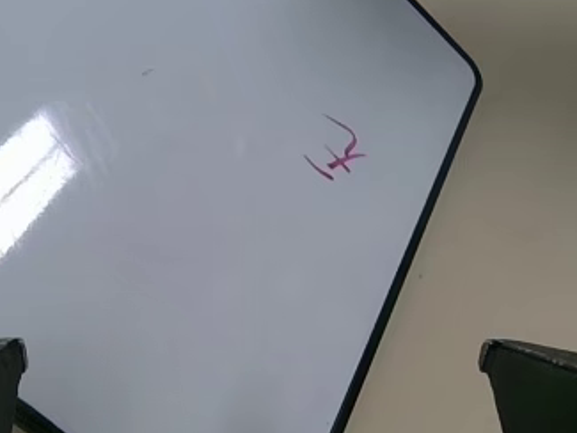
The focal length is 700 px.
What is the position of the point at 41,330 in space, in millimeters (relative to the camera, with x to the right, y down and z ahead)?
(-67, 31, 182)

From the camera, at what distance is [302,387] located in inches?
8.96

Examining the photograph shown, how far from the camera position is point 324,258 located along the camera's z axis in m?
0.257

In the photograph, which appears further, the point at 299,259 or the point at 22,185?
the point at 299,259

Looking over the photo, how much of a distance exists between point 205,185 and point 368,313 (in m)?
0.076

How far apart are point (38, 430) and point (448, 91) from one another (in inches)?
9.99

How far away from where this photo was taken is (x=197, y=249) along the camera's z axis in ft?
0.739

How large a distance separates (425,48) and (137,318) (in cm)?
21.6

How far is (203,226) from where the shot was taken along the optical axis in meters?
0.230

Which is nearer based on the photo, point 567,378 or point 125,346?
point 567,378

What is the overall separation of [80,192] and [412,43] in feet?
0.655

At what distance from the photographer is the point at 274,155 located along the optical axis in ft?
0.864

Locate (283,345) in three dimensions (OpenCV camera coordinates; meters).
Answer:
(-0.002, 0.043, 0.230)

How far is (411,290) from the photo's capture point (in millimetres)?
280

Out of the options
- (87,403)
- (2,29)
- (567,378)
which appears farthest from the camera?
(2,29)

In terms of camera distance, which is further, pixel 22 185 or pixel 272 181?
pixel 272 181

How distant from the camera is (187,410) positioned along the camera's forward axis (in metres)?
0.199

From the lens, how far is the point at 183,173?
0.769 feet

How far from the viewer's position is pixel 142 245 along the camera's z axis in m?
0.213

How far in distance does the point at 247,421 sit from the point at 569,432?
13.9 centimetres

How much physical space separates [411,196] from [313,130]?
51mm

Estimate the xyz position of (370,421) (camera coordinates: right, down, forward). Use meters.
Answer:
(0.028, 0.070, 0.237)

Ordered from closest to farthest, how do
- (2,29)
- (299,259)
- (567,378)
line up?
1. (567,378)
2. (2,29)
3. (299,259)
